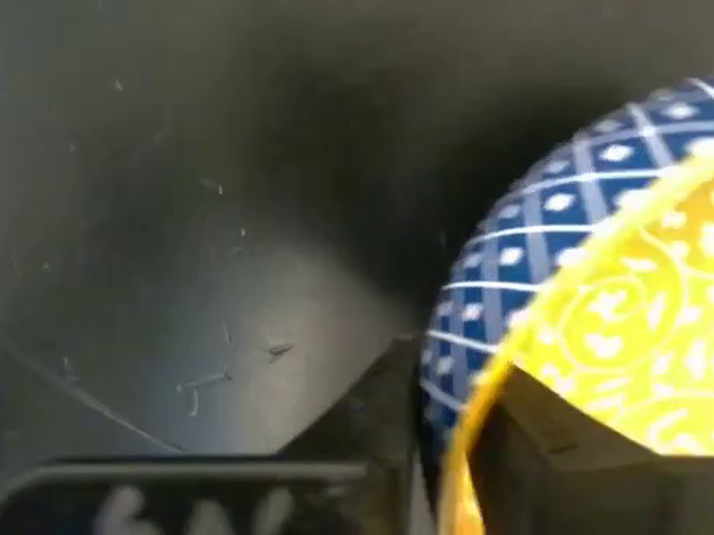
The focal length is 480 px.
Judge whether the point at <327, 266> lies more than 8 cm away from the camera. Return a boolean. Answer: True
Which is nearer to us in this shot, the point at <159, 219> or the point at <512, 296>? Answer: The point at <512, 296>
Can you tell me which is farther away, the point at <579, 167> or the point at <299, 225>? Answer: The point at <299, 225>
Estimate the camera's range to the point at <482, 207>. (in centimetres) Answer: 11.1 cm
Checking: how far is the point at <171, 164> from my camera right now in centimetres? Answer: 9.8 cm
